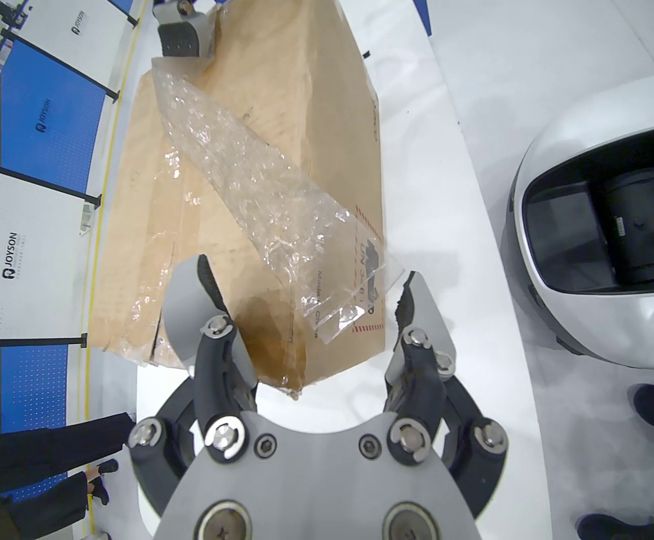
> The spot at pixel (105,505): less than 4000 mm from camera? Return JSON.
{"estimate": true}
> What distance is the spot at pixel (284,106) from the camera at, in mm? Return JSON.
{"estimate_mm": 137}
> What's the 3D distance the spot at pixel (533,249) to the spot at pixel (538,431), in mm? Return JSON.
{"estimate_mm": 520}
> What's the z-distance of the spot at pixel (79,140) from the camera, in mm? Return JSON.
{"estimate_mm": 2375}
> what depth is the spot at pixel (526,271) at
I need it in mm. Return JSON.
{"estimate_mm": 561}
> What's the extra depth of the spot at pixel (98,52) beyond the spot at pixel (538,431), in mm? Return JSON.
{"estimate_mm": 2421}
